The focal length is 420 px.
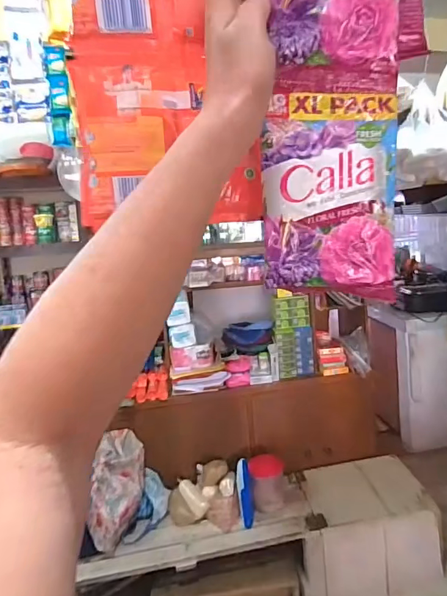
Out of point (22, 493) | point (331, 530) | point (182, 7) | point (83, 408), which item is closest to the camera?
point (22, 493)

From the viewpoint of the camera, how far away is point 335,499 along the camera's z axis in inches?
72.23

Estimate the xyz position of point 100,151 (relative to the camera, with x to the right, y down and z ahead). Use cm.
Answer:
(-9.4, -11.7, 33.4)

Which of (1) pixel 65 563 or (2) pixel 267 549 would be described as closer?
(1) pixel 65 563

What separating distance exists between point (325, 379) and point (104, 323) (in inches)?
72.32

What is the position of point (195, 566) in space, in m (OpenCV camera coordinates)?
(-0.085, 0.941, 1.638)

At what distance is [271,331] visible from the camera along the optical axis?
1.93 m

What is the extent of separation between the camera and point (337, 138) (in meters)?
0.33

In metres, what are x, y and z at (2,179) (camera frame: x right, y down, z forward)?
(-0.945, -0.529, 1.915)

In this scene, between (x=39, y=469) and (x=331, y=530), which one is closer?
(x=39, y=469)

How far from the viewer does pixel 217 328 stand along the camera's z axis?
232.5 centimetres

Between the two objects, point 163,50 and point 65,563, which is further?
point 163,50

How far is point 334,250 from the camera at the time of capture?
34.1 centimetres

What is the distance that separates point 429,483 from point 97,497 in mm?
1785

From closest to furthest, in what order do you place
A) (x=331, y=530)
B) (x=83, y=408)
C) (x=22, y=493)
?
(x=22, y=493) → (x=83, y=408) → (x=331, y=530)

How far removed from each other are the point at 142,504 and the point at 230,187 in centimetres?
171.2

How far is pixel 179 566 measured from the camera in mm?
1638

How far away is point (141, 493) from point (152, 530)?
6.45 inches

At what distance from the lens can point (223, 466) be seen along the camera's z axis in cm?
183.7

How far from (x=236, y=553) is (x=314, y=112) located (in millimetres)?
1723

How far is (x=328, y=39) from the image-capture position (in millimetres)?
310

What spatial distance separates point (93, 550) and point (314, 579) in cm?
82.1

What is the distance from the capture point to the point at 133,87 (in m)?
0.33
